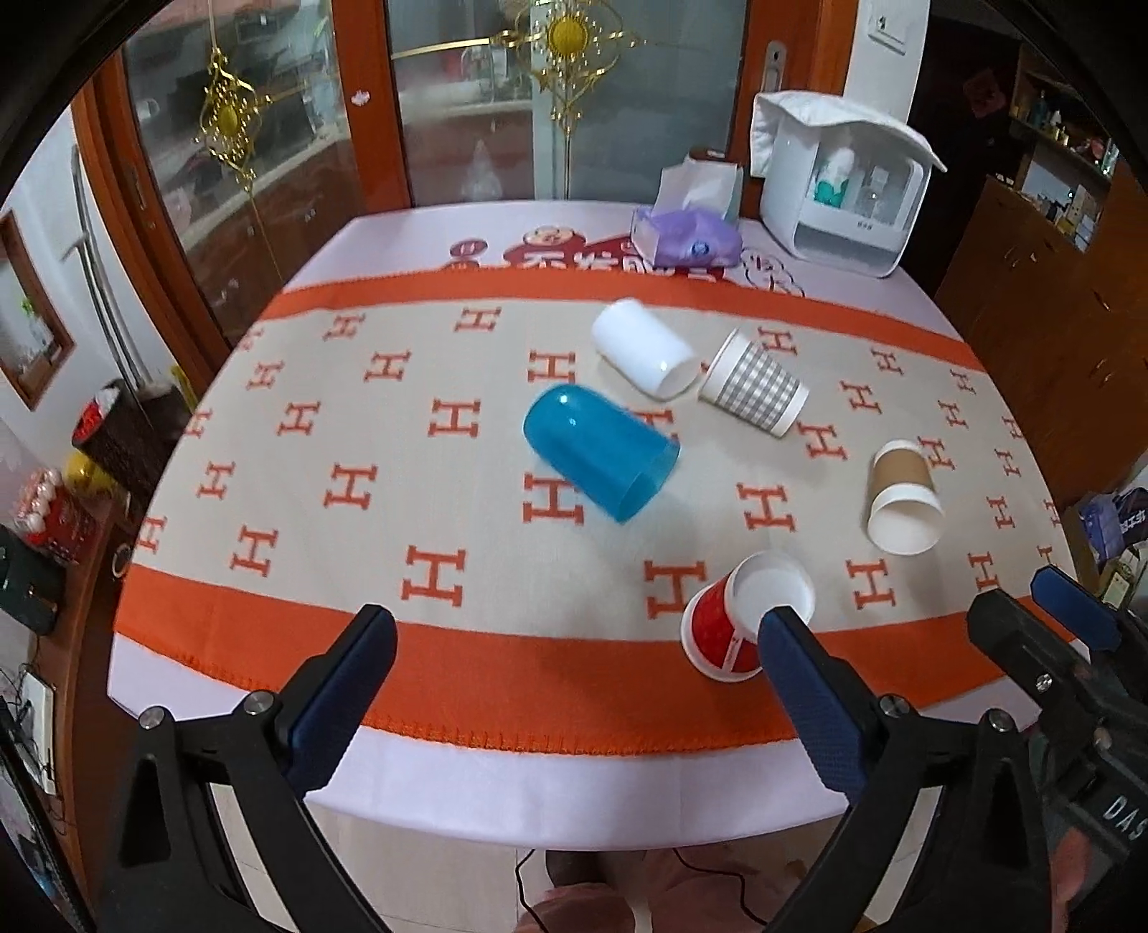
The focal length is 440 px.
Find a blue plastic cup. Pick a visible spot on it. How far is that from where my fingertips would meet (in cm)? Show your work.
Where the fingertips would meet: at (571, 602), depth ≈ 13.1 cm
Blue plastic cup: at (611, 455), depth ≈ 28.6 cm
Forward = object depth - fingertip depth = 28.6 - 13.1 = 15.5 cm
Right of the fingertips ≈ 2.6 cm
Down from the fingertips ≈ -5.5 cm
Straight-line distance = √(forward² + right² + down²) = √(15.5² + 2.6² + (-5.5)²) = 16.7 cm
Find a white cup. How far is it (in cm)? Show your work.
Position in the image: (631, 338)
Opposite edges: (601, 312), (687, 388)
Size in the image = √((687 - 601)² + (388 - 312)²) = 115 px
True size ≈ 10.3 cm
Distance = focal length × true size / size in the image = 440 × 10.3 / 115 = 39.4 cm
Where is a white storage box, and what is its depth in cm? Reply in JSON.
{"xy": [847, 173], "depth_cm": 44.4}
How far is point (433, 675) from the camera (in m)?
0.257
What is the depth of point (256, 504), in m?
0.321
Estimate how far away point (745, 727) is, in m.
0.239
